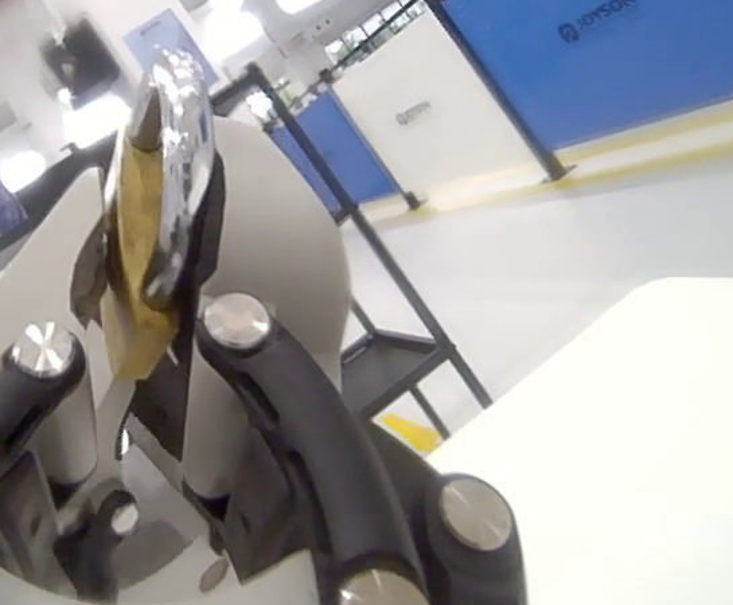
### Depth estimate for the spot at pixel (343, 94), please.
429 cm.

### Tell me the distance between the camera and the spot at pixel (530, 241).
313 cm.

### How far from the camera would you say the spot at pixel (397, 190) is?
460 cm.

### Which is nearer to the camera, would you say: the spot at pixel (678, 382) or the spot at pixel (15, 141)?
The spot at pixel (678, 382).

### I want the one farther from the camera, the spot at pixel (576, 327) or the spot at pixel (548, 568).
The spot at pixel (576, 327).

